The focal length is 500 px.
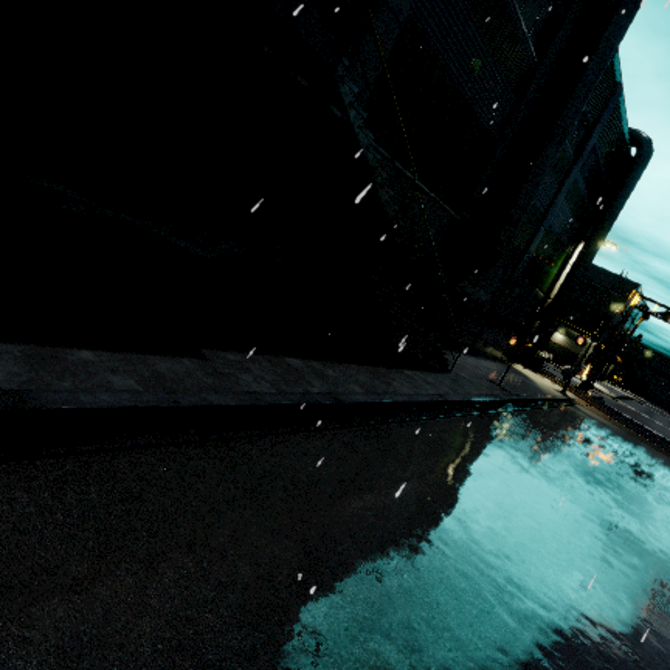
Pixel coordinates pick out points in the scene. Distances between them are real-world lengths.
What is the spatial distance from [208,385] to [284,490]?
1.97 m

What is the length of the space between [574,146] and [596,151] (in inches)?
121

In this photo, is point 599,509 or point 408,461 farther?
point 599,509

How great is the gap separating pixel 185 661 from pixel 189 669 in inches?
2.5

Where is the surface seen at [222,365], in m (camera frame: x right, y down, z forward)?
(-1.68, 0.48, 8.04)

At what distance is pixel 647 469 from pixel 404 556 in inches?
749

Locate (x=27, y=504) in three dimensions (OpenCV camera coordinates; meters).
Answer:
(-2.34, 1.32, 4.21)

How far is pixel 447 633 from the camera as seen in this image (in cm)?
479

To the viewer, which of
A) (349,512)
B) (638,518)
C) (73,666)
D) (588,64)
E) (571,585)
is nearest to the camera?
(73,666)

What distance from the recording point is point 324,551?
5.20m

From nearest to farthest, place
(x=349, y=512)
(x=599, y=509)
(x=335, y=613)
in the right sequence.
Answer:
(x=335, y=613) → (x=349, y=512) → (x=599, y=509)

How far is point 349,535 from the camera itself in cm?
566

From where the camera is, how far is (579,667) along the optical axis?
5147 millimetres

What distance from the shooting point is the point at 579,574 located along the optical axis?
729 cm

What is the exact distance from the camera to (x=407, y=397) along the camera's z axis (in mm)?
11215

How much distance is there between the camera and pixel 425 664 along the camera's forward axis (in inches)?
169

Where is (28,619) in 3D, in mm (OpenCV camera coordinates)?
(-1855, 1763, 3353)

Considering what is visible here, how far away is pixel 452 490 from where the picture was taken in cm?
815

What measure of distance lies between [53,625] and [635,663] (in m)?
6.30

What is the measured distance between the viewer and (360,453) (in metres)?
7.92

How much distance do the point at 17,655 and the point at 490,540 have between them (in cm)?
582

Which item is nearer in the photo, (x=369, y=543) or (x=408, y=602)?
(x=408, y=602)

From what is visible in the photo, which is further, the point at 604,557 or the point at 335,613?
the point at 604,557
